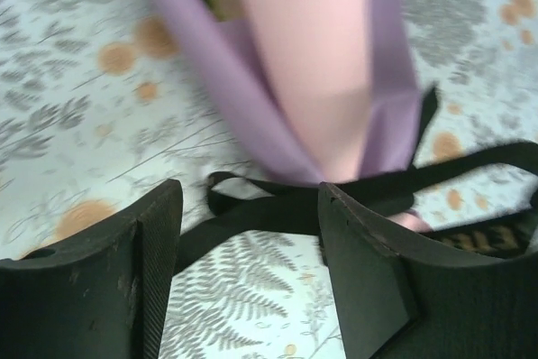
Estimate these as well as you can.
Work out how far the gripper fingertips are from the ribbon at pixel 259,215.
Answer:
14.3 cm
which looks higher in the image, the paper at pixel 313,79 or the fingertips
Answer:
The paper at pixel 313,79
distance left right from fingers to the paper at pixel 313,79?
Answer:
Right 4.1 cm
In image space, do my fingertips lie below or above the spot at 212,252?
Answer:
Above
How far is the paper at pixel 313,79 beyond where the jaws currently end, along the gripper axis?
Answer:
9.9 cm
